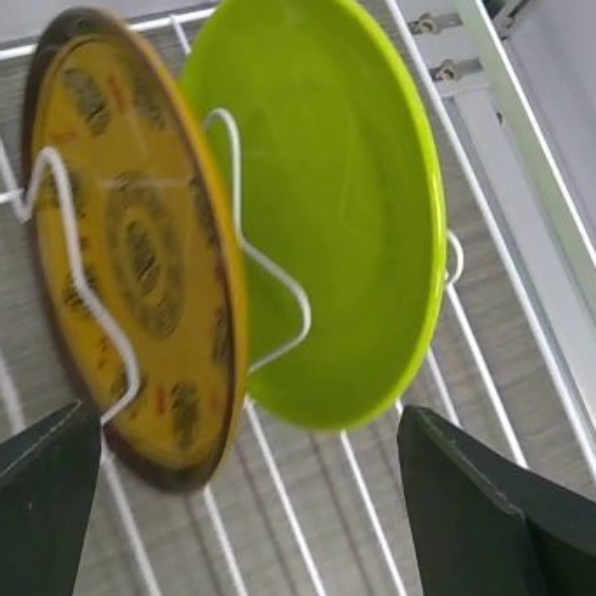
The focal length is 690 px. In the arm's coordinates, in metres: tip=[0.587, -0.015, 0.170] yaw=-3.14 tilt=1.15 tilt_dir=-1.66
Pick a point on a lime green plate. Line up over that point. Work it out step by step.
Lime green plate: pixel (343, 172)
Spot straight below the gripper: (215, 442)
Error right in the picture ≈ 0.039 m
Error up in the picture ≈ 0.086 m
Picture right, in the arm's axes = (cos(yaw), sin(yaw)) = (cos(-3.14), sin(-3.14)) = (-1.000, -0.002)
Picture up, in the arm's axes = (-sin(yaw), cos(yaw)) = (0.002, -1.000)
Move = error right × picture right + error up × picture up = 0.039 × (-1.000, -0.002) + 0.086 × (0.002, -1.000) = (-0.039, -0.086) m
Goal = tip + move = (0.587, -0.015) + (-0.039, -0.086) = (0.548, -0.101) m
Length of the move = √((-0.039)² + (-0.086)²) = 0.094 m
Lined up before the move (within 0.02 m)? 0.094 ≥ 0.02, so no
